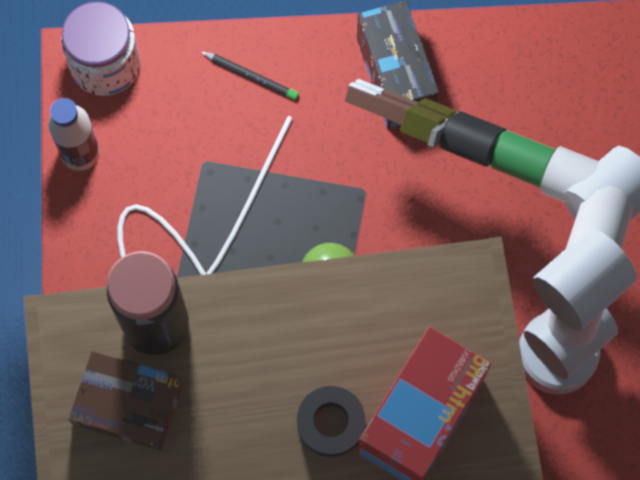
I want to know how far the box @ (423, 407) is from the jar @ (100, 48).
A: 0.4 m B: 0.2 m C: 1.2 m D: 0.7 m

D

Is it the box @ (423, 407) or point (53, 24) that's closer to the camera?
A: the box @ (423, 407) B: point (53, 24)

A

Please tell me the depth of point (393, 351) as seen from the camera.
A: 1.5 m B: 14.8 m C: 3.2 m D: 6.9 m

A

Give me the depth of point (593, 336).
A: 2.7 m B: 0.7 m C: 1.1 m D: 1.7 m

D

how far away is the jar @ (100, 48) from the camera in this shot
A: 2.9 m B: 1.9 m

B

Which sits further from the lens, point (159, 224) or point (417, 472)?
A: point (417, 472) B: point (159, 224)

B

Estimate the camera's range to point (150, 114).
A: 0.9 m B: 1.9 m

B

